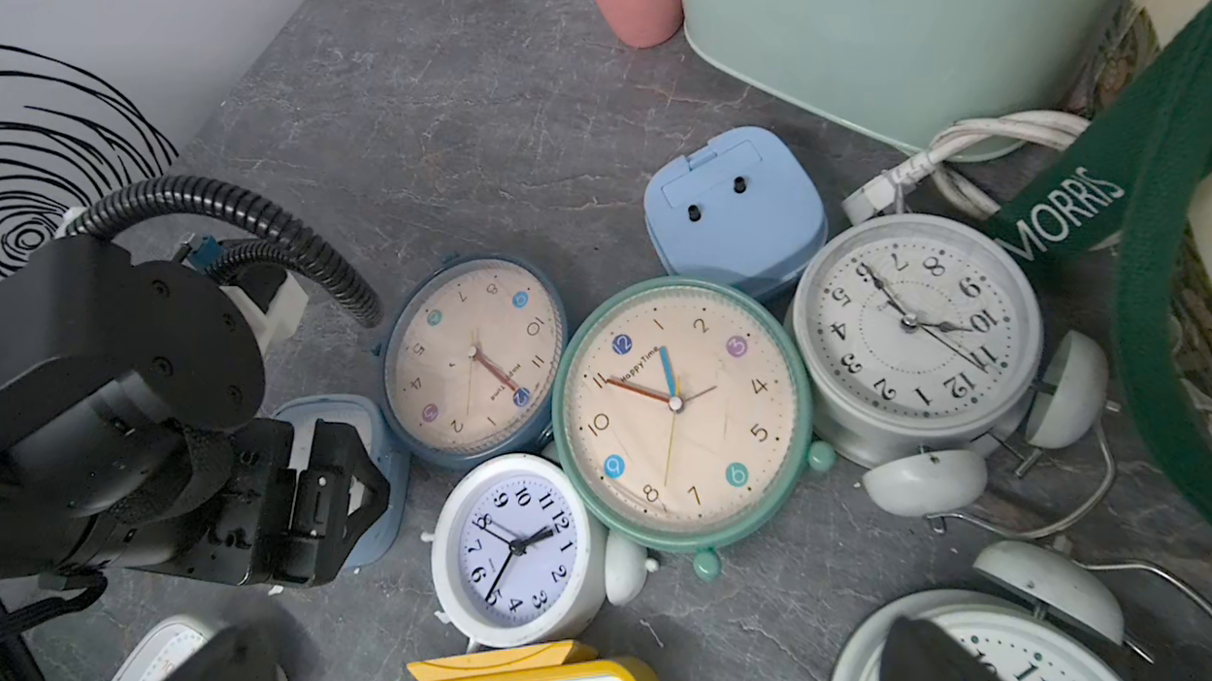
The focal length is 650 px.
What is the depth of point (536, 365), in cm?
37.5
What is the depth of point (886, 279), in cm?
31.8
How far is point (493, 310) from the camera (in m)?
0.401
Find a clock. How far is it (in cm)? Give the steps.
Pixel: (481, 324)
Edge pixels: (450, 468), (492, 256)
Span in the image = sqrt((492 - 450)^2 + (468 - 256)^2) = 216 px
Real span: about 12.5 cm
Distance = focal length * real span / span in the image = 650 * 12.5 / 216 = 37.6 cm
